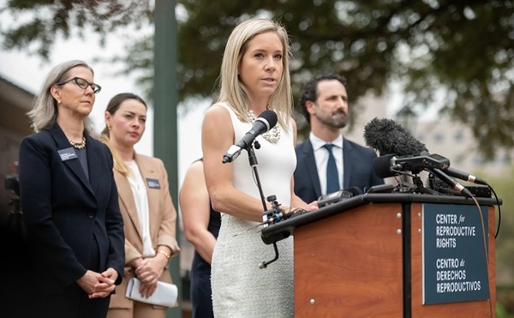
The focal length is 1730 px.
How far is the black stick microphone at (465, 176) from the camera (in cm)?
740.2
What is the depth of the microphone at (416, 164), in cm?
711.7
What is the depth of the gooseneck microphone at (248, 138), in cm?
734.4
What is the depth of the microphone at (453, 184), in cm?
707.8
